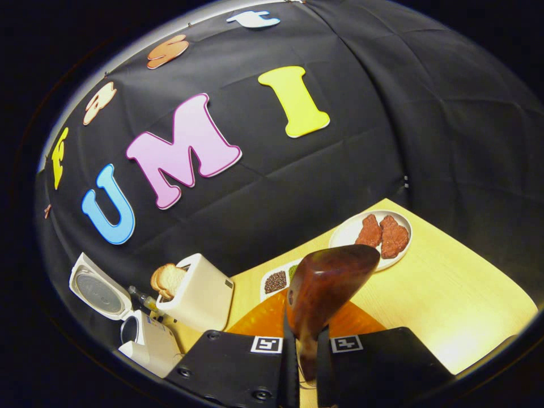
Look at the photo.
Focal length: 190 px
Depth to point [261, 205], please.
23.6 in.

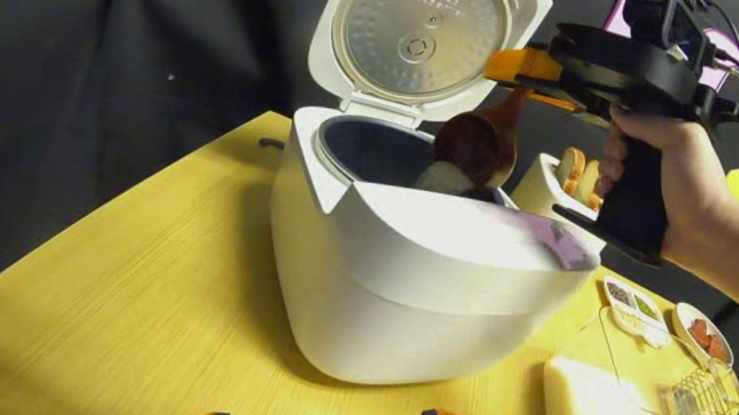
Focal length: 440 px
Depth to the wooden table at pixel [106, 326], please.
11.4 in.

